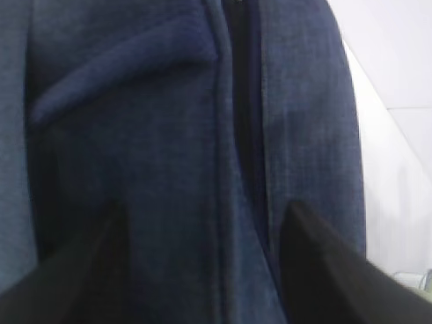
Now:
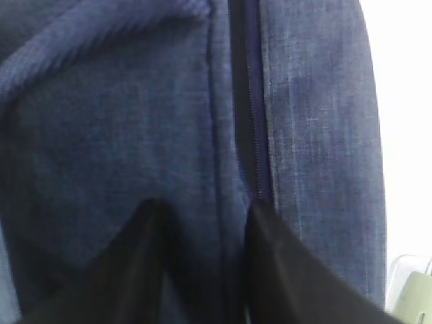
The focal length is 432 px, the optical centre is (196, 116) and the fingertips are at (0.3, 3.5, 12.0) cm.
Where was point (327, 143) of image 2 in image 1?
[315, 169]
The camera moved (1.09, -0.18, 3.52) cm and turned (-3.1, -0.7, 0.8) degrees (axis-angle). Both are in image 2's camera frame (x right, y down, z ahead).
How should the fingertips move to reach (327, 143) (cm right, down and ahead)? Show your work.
Match in image 1: (315, 169)
Lens distortion: small
With the camera's turn undone = (315, 169) rotated by (3.1, 0.7, -0.8) degrees = (321, 144)
Disparity in x = 321 - 327 = -6 px, too small to triangulate
Estimated depth ≈ 11.6 cm
Right of the camera = (x - centre x) · depth / focal length = (327 - 196) · 11.6 / 432 = 3.5 cm
Down from the camera = (y - centre y) · depth / focal length = (143 - 116) · 11.6 / 432 = 0.7 cm
Offset = (right, down, depth) - fingertips = (3.5, 0.7, 11.6) - (0.3, 3.5, 12.0) = (3.2, -2.8, -0.4) cm
Would the fingertips close on that exact spot? no
